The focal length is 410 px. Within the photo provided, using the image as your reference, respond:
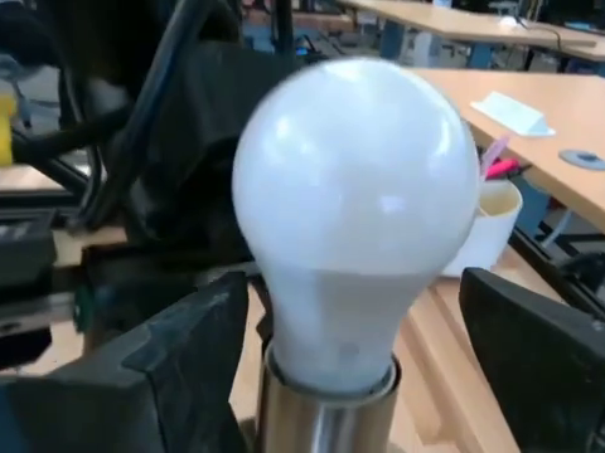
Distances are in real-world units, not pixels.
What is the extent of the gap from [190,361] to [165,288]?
6.9 centimetres

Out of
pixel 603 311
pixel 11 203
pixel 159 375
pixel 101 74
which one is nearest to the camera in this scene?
pixel 159 375

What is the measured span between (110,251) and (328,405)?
0.088 m

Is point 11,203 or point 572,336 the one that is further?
point 11,203

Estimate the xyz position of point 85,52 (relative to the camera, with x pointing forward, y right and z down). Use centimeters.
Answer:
(15.1, -7.9, -6.4)

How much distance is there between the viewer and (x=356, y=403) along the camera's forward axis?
102 mm

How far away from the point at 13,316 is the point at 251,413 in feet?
0.793

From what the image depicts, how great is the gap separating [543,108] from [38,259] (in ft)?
3.530

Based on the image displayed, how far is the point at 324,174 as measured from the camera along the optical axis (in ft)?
0.232

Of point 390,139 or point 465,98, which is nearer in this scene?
point 390,139

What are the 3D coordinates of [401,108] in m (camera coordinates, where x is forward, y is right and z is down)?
(0.072, 0.017, -0.021)

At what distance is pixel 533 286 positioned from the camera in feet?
1.517

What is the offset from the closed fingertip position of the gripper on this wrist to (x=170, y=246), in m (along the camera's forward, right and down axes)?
(0.040, -0.061, -0.012)

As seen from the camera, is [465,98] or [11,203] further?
[465,98]

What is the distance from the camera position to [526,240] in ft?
1.689

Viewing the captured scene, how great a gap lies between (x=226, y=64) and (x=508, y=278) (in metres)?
0.448

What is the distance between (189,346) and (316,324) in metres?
0.029

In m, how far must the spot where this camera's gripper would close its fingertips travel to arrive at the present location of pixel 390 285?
0.031

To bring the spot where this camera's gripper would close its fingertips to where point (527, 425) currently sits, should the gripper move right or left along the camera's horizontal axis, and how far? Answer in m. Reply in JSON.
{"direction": "right", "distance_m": 0.030}

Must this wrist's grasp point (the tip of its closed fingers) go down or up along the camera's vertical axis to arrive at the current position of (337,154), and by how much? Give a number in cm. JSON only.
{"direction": "up", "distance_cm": 3.1}

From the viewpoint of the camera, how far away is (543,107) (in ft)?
3.114

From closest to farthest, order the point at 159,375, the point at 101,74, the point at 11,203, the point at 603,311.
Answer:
1. the point at 159,375
2. the point at 101,74
3. the point at 603,311
4. the point at 11,203

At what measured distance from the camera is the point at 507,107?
0.799 metres

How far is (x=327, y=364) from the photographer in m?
0.099

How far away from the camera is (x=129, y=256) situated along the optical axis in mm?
140

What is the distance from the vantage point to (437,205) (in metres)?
0.072

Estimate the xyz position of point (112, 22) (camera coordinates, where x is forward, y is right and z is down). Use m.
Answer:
(0.146, -0.067, -0.072)
